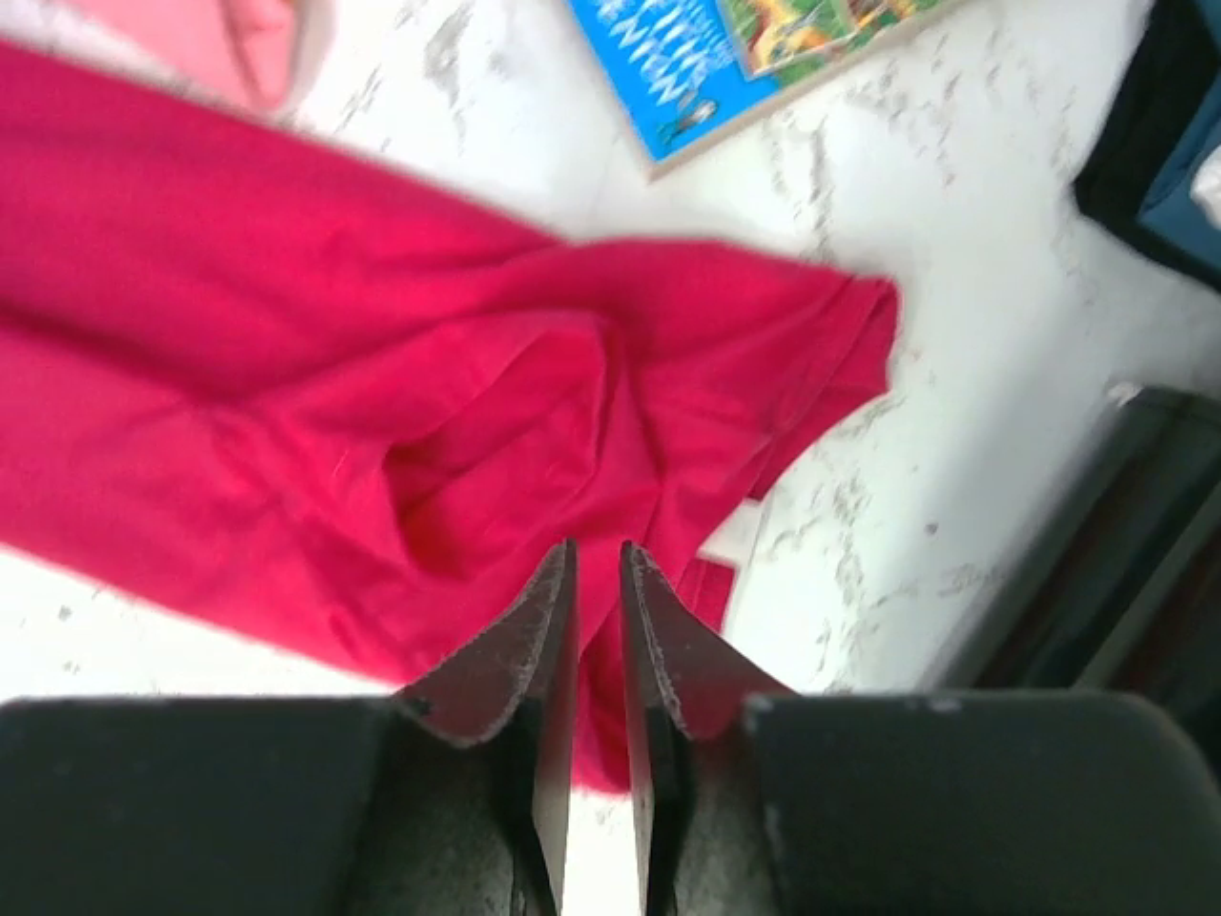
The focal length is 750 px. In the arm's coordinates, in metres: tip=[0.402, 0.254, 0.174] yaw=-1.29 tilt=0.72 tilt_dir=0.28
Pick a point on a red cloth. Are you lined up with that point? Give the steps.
Red cloth: pixel (315, 395)
Spot straight below the gripper: (600, 462)
Gap right in the picture ≈ -0.109 m
Gap up in the picture ≈ 0.025 m
Picture right, in the arm's axes = (cos(yaw), sin(yaw)) = (cos(-1.29), sin(-1.29)) = (0.277, -0.961)
Picture up, in the arm's axes = (-sin(yaw), cos(yaw)) = (0.961, 0.277)
Move = gap right × picture right + gap up × picture up = -0.109 × (0.277, -0.961) + 0.025 × (0.961, 0.277) = (-0.006, 0.112) m
Goal = tip + move = (0.402, 0.254) + (-0.006, 0.112) = (0.396, 0.366) m
Distance to move = √((-0.006)² + 0.112²) = 0.112 m
Lined up (within 0.02 m)? 0.112 ≥ 0.02, so no
